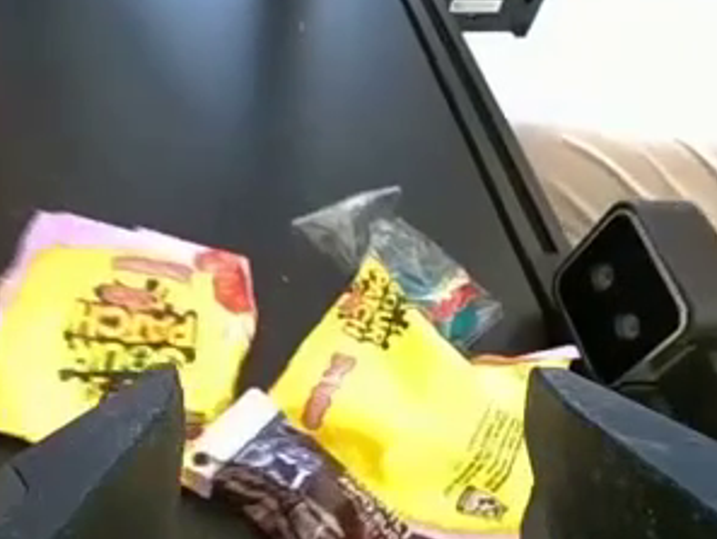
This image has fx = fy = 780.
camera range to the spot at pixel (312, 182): 29.1 cm
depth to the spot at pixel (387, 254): 25.4 cm
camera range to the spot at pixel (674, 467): 7.7 cm
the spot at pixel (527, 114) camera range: 62.6 cm
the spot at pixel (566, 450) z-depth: 9.4 cm
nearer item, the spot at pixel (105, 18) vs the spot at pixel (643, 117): the spot at pixel (105, 18)
